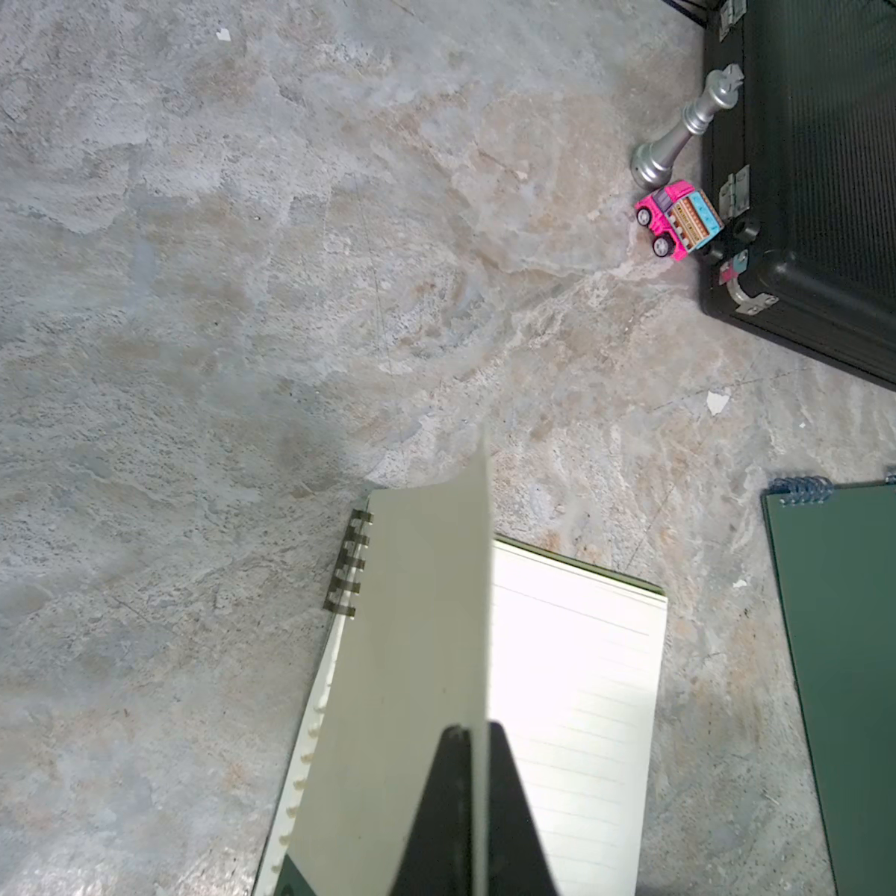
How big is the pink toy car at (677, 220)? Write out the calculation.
True size: about 4.4 cm
Edges: (660, 188), (694, 250)
Size in pixels = sqrt((694 - 660)^2 + (250 - 188)^2) = 71 px
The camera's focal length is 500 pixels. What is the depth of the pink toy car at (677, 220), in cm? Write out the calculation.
Depth = focal length * true size / size in pixels = 500 * 4.4 / 71 = 31.0 cm
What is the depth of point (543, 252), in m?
0.315
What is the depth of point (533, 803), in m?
0.247
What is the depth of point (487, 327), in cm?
29.1
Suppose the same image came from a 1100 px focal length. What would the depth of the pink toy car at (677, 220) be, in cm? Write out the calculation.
Depth = focal length * true size / size in pixels = 1100 * 4.4 / 71 = 68.2 cm
